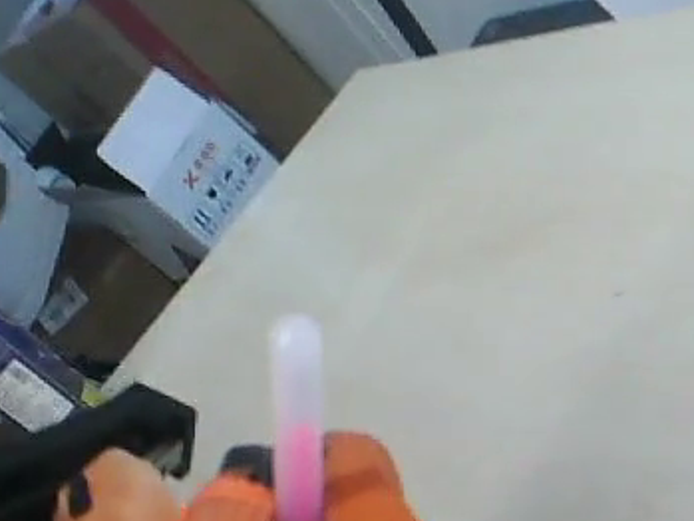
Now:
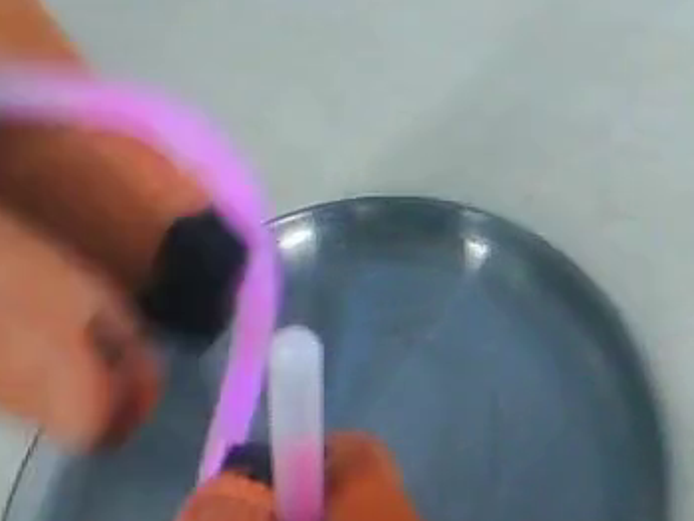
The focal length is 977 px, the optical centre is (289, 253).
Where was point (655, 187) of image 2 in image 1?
out of view
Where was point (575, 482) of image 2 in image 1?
out of view
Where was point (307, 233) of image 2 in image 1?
out of view
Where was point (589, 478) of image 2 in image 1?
out of view
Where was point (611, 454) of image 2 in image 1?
out of view
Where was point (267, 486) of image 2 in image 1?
on the gripper
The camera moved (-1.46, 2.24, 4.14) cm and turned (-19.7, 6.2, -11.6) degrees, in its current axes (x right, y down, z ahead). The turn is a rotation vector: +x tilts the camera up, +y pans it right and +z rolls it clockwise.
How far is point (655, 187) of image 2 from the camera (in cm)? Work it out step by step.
In image 1: out of view, so can't triangulate
Depth: about 36.7 cm
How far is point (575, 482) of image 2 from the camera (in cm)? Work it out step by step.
In image 1: out of view, so can't triangulate
Depth: about 30.9 cm
